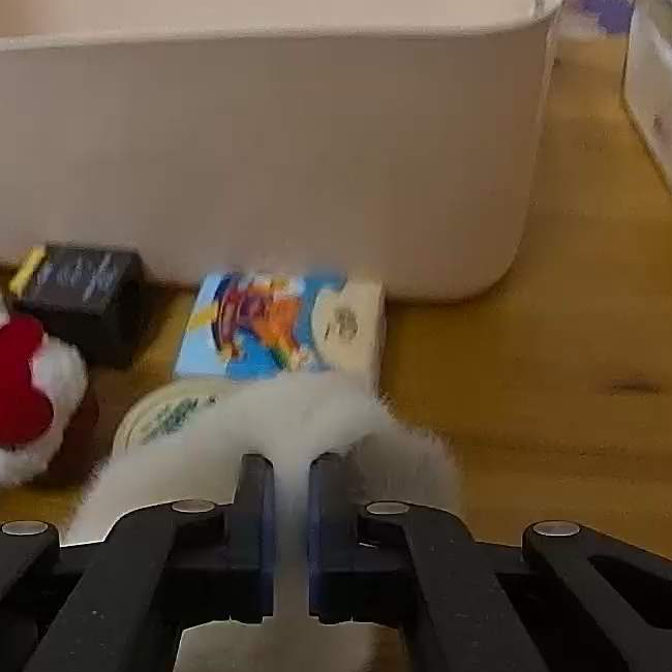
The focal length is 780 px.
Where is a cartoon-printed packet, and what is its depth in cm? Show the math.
Pixel: (282, 325)
Opposite edges: (185, 326), (385, 326)
Size in the image = 385 − 185 = 200 px
True size ≈ 6.7 cm
Distance = focal length × true size / size in the image = 780 × 6.7 / 200 = 26.1 cm
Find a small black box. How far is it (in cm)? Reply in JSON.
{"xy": [87, 291], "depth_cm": 26.5}
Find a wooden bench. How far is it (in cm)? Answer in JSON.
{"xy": [660, 397], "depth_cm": 24.7}
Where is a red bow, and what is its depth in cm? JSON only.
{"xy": [2, 385], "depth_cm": 21.1}
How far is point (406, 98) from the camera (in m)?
0.211
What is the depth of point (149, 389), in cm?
27.2
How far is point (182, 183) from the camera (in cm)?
25.0
